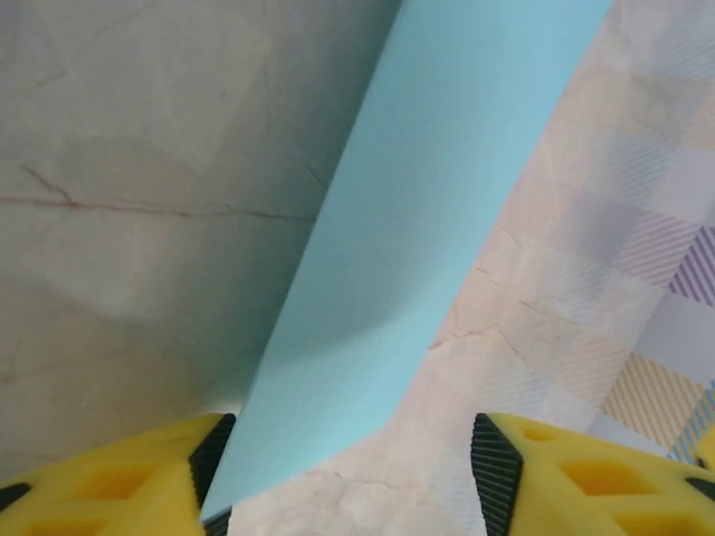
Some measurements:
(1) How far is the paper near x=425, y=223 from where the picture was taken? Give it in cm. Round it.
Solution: about 12 cm
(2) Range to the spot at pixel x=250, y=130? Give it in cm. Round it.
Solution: about 8 cm
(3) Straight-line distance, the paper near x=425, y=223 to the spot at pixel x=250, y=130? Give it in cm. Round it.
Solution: about 6 cm
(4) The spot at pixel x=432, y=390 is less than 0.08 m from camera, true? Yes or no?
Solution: no
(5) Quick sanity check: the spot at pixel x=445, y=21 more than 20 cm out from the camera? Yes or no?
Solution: no
